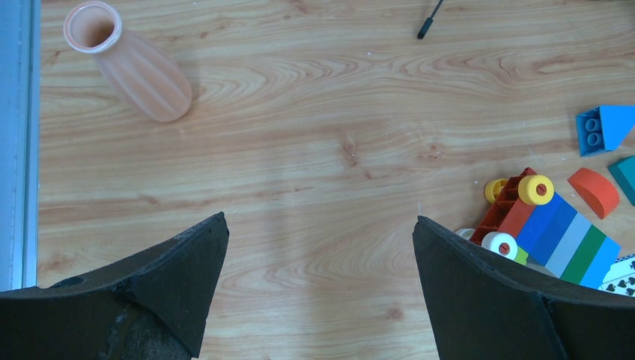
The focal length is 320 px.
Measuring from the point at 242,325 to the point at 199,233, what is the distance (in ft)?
0.775

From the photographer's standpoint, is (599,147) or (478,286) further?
(599,147)

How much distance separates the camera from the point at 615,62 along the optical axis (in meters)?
0.374

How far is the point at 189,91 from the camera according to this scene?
1.080 feet

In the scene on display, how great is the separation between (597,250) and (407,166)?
0.194 m

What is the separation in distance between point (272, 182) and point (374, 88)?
0.152m

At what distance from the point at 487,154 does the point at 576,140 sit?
4.11 inches

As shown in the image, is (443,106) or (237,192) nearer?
(237,192)

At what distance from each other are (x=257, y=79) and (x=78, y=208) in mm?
228

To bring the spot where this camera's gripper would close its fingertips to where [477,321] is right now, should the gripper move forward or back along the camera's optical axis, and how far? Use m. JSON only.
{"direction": "back", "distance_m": 0.061}

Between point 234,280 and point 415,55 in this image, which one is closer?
point 234,280

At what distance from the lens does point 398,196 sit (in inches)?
13.37

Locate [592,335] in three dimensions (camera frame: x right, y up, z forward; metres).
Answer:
(0.045, -0.025, 0.053)

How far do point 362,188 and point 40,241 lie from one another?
0.328 metres

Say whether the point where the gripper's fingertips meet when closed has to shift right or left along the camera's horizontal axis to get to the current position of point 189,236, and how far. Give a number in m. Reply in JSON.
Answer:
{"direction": "left", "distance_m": 0.044}

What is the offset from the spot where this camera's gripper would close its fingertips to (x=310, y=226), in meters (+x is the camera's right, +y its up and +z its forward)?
(-0.012, -0.027, 0.182)

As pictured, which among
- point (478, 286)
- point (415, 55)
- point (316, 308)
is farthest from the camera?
point (415, 55)

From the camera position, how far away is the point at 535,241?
294mm

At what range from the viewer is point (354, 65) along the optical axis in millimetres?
361

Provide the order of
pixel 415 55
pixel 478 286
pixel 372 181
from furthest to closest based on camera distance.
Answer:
pixel 415 55 → pixel 372 181 → pixel 478 286

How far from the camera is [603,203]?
1.084 ft

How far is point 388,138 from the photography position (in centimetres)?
34.9

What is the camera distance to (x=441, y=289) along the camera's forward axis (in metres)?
0.114

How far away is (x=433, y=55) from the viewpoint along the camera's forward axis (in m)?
0.367

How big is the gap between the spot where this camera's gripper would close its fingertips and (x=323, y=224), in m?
0.185

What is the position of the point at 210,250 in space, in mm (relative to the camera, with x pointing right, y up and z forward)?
(-43, -26, 124)

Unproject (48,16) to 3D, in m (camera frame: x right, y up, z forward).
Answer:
(-0.307, 0.185, 0.357)
